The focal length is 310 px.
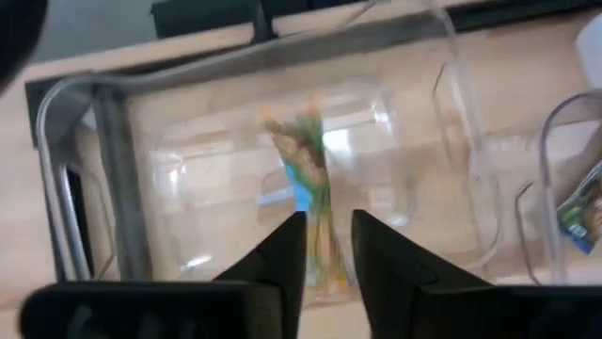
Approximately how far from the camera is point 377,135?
282mm

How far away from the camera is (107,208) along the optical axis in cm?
28.1

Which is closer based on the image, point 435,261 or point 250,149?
point 435,261

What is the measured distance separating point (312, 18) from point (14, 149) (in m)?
0.307

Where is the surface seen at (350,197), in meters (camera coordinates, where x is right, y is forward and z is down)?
(0.043, 0.281, 0.023)

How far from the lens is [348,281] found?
11.01 inches

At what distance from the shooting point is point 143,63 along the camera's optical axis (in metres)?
0.276

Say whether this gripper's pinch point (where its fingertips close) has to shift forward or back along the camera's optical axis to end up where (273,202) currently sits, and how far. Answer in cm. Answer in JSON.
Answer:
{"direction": "forward", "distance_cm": 17.4}

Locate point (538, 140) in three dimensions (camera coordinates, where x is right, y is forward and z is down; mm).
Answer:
(216, 277, -29)

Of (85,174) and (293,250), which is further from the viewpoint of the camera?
(85,174)

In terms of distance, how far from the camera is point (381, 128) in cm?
28.2

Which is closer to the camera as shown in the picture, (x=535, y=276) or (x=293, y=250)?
(x=293, y=250)

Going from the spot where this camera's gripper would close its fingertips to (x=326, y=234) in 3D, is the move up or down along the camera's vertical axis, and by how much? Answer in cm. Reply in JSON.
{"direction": "down", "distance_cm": 3.7}

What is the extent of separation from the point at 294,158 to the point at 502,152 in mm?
191

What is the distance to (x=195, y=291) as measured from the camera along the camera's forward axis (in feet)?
0.115

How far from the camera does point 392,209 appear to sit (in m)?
0.279

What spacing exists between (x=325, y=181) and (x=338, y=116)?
61mm

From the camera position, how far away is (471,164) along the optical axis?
0.914ft

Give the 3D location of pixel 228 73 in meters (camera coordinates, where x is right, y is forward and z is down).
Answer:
(-0.070, 0.284, -0.092)

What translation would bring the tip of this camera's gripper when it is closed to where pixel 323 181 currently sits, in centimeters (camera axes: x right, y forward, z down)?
(0.8, 16.9, -1.1)

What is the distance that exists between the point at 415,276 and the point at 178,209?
0.265 m

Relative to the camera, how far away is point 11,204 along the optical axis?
286mm

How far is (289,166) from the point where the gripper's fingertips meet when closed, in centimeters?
17.6

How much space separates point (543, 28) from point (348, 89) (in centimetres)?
18.8
